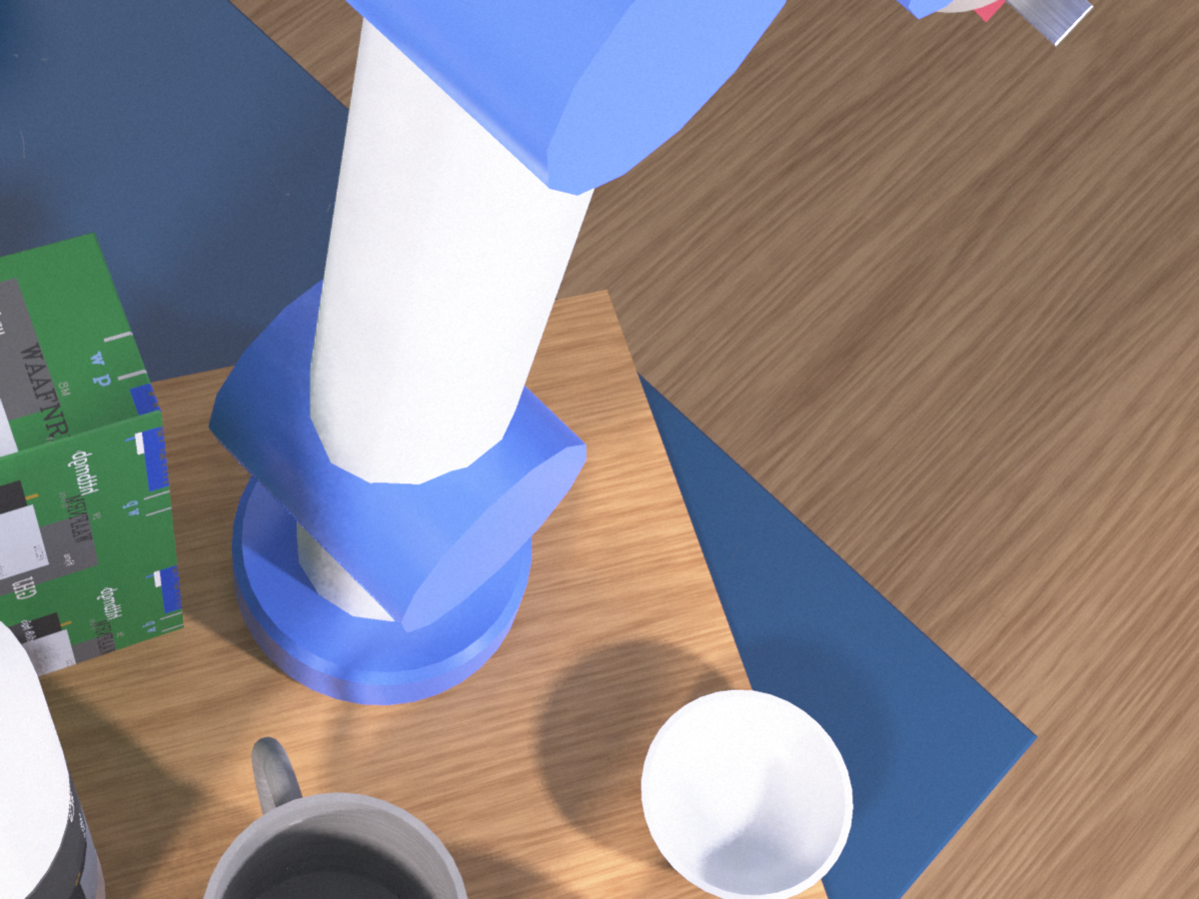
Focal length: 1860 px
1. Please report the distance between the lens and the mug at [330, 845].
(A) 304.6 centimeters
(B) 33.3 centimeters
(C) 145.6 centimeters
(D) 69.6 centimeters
D
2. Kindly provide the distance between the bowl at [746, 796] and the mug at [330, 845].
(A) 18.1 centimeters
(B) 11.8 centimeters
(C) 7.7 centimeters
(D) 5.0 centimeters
A
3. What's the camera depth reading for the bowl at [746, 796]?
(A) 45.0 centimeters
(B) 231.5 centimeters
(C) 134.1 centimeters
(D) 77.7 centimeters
D
